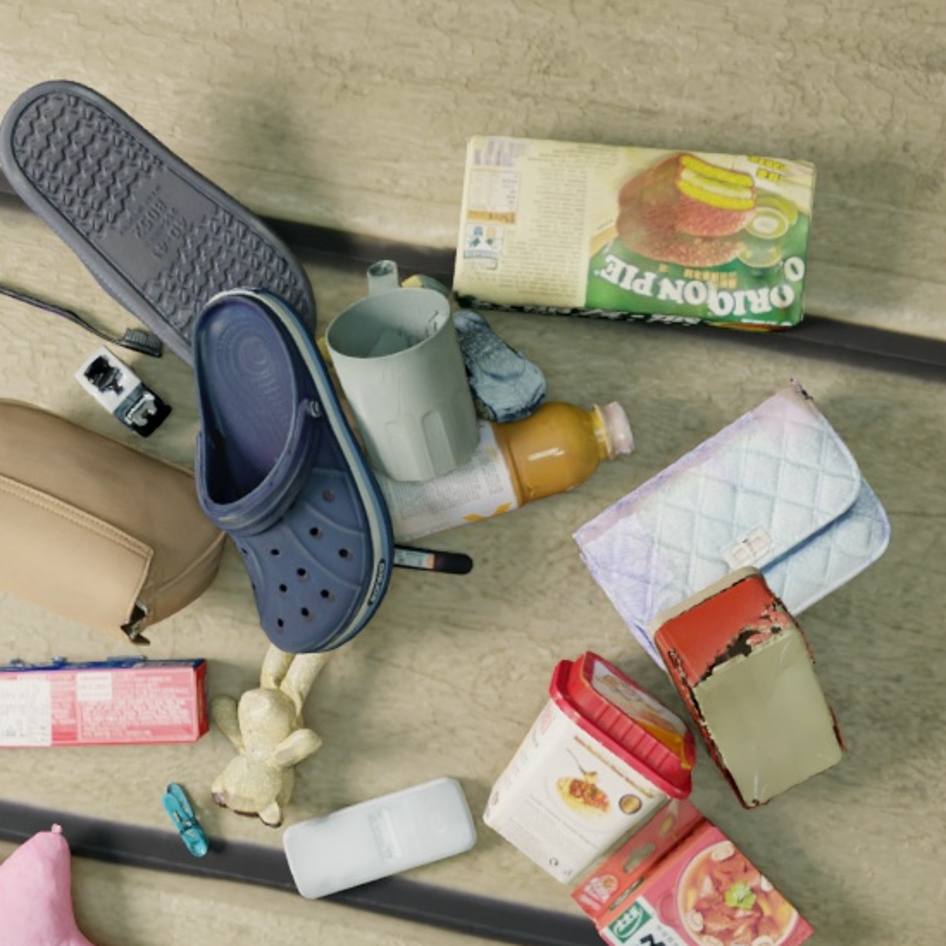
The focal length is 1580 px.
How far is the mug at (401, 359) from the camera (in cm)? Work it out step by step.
Opposite edges: (374, 265), (425, 481)
Actual size ~ 15.0 cm
Size in the image = sqrt((425 - 374)**2 + (481 - 265)**2) = 222 px
Depth = focal length * actual size / size in the image = 1580 * 15.0 / 222 = 106.8 cm
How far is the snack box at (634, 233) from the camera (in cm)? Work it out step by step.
Opposite edges: (460, 217), (807, 249)
Actual size ~ 24.2 cm
Size in the image = sqrt((807 - 460)**2 + (249 - 217)**2) = 348 px
Depth = focal length * actual size / size in the image = 1580 * 24.2 / 348 = 109.9 cm
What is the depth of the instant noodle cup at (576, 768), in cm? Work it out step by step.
Opposite edges: (651, 694), (527, 857)
Actual size ~ 14.1 cm
Size in the image = sqrt((651 - 527)**2 + (857 - 694)**2) = 205 px
Depth = focal length * actual size / size in the image = 1580 * 14.1 / 205 = 108.7 cm
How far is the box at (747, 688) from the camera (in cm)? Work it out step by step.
Opposite edges: (701, 591), (803, 781)
Actual size ~ 14.3 cm
Size in the image = sqrt((803 - 701)**2 + (781 - 591)**2) = 216 px
Depth = focal length * actual size / size in the image = 1580 * 14.3 / 216 = 104.6 cm
